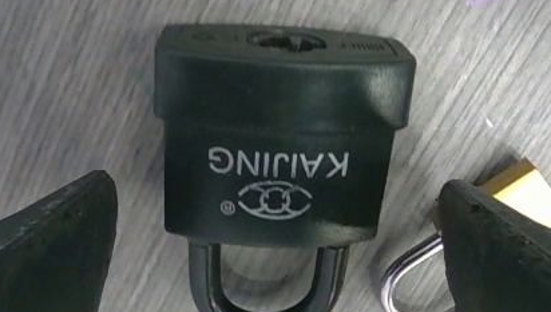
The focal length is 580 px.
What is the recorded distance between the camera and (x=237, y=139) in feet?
0.408

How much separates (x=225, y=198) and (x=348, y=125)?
1.27 inches

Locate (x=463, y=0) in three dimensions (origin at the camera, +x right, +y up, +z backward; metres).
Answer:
(0.047, 0.039, -0.142)

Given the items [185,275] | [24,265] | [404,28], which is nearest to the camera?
[24,265]

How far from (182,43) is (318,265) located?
0.071m

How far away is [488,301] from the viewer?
11.4 cm

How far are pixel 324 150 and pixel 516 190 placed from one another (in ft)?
0.195

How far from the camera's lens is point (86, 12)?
0.451 feet

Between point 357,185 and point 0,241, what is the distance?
74mm

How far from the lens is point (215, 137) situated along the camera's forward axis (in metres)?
0.125

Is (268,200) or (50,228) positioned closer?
(50,228)

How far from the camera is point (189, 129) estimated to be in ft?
0.410

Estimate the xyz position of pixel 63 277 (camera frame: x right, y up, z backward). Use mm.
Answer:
(-42, -24, -115)

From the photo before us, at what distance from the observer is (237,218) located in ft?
0.439

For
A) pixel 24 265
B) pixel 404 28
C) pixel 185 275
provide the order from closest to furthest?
pixel 24 265 → pixel 404 28 → pixel 185 275

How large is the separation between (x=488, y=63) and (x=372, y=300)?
0.078 m

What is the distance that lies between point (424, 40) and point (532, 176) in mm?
46

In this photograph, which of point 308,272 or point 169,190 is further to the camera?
point 308,272

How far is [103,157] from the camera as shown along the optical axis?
0.153m

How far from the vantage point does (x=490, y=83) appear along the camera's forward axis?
151mm

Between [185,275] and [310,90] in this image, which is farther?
[185,275]

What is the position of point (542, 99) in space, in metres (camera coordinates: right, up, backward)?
(0.072, 0.015, -0.154)

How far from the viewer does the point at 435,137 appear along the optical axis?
0.156 meters
